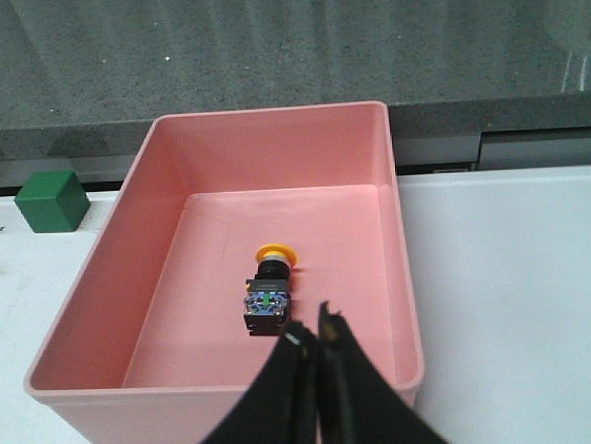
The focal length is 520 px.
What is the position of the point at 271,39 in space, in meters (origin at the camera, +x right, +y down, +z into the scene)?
(-0.032, -0.245, 0.697)

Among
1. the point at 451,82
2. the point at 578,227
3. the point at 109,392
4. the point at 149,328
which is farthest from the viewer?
the point at 451,82

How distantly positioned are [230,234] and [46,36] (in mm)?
484

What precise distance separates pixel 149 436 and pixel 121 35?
602 mm

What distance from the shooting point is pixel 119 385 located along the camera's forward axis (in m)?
0.42

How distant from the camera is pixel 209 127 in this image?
0.54 m

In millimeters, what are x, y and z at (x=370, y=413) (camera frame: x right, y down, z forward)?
(11, 28, 77)

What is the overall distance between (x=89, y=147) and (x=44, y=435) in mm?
310

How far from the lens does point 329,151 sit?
55.5cm

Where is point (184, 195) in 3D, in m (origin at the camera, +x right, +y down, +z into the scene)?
(-0.126, -0.030, 0.592)

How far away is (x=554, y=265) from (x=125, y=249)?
1.247 ft

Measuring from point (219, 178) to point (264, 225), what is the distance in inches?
3.28

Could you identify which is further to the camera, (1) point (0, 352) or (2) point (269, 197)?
(2) point (269, 197)

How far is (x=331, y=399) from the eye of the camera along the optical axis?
8.8 centimetres

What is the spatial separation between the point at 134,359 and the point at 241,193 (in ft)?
0.74

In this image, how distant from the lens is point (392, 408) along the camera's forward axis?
0.255 ft

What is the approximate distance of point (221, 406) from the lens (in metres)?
0.31

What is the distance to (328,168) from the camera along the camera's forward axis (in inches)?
22.44

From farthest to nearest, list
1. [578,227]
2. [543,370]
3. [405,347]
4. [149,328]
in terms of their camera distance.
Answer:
[578,227], [149,328], [543,370], [405,347]

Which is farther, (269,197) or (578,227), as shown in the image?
(269,197)

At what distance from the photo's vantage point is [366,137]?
54.3cm

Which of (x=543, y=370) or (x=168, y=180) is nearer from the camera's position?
(x=543, y=370)

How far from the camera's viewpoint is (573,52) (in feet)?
1.89
